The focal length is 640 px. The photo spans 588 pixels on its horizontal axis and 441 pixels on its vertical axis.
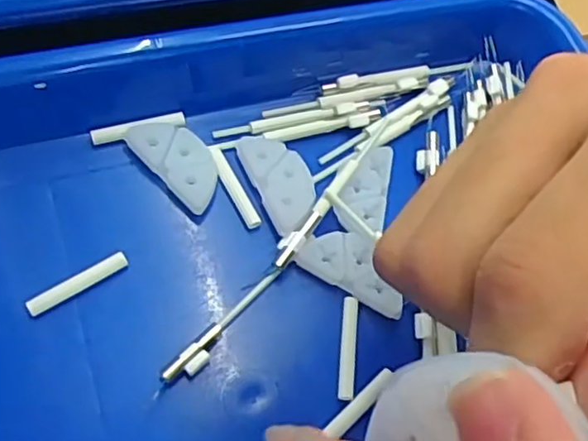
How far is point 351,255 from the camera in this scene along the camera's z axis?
0.22 metres

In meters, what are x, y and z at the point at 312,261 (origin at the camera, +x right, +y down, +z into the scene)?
(0.006, 0.014, 0.217)

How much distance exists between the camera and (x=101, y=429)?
7.46 inches

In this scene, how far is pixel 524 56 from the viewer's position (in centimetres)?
27.1

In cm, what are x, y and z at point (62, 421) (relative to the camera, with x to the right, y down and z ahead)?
(-6.8, 5.9, 18.8)

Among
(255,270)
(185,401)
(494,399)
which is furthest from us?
(255,270)

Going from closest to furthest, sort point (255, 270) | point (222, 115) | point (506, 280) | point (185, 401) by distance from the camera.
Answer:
point (506, 280) → point (185, 401) → point (255, 270) → point (222, 115)

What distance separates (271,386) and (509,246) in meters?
0.11

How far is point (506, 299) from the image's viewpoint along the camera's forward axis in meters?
0.11

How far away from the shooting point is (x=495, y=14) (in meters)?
0.26

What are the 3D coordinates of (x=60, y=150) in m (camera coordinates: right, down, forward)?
(-0.083, -0.025, 0.228)

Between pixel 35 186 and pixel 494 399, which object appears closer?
pixel 494 399

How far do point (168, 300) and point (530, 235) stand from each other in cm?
13.1

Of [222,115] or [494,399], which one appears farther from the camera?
[222,115]

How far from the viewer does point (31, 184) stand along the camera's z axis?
0.725 ft

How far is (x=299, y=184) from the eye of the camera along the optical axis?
0.23m

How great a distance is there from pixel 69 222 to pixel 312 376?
9.6 cm

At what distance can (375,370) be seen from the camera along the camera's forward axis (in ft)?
0.68

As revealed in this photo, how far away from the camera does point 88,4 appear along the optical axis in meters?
0.23

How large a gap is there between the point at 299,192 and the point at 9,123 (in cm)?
10.1

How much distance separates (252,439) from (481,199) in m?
0.11

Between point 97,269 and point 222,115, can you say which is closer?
point 97,269
